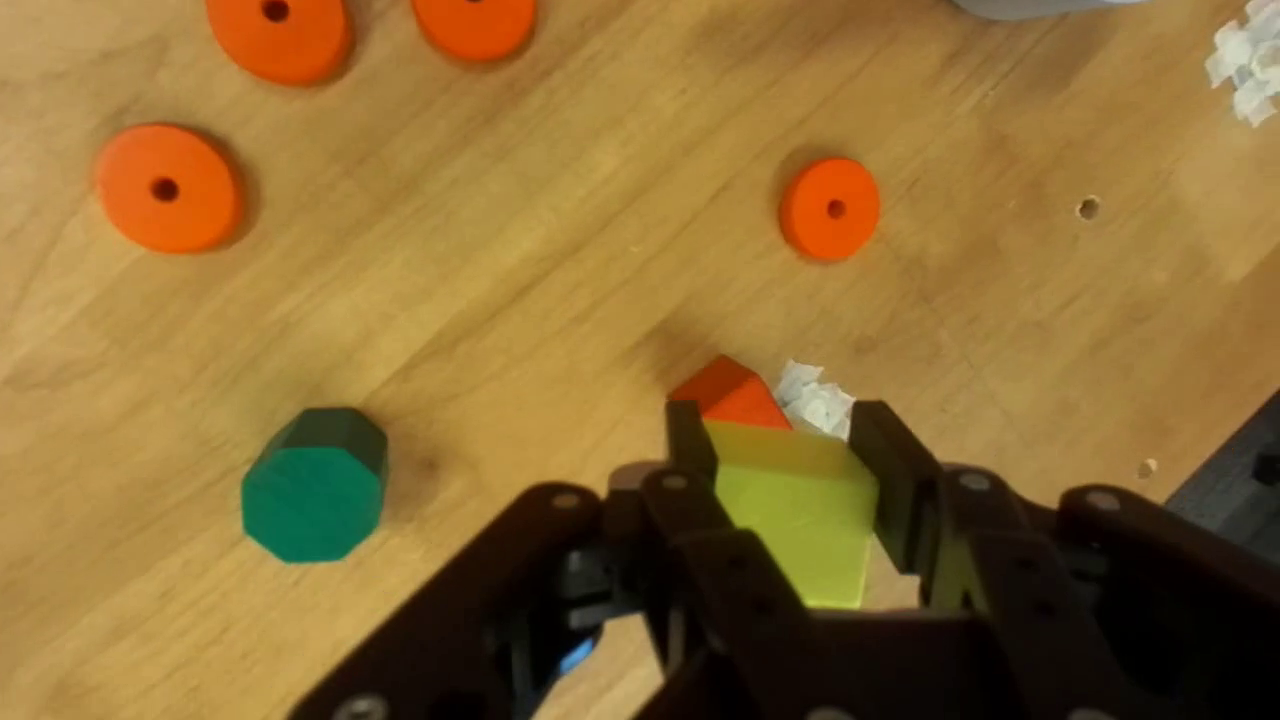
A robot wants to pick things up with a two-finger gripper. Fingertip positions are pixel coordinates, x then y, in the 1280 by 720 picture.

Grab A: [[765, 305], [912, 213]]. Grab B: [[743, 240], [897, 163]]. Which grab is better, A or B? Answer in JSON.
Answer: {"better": "B", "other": "slips"}

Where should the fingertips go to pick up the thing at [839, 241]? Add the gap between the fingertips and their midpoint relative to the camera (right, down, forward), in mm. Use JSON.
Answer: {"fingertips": [[815, 286], [832, 130]], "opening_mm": 57, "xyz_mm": [67, -57, 272]}

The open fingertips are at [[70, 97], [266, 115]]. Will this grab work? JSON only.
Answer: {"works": false, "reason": "slips"}

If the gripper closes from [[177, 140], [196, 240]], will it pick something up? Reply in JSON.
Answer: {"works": false, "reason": "too_narrow"}

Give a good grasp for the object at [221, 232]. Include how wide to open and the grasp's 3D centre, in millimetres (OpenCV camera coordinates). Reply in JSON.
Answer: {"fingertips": [[160, 86], [194, 289]], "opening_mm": 58, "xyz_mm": [-137, -51, 216]}

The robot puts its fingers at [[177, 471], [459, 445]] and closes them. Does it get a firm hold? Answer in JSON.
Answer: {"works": true}

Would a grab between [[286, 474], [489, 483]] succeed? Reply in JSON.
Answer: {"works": false, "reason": "finger_hits_object"}

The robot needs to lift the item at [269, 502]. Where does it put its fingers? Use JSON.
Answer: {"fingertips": [[224, 438], [417, 494]]}

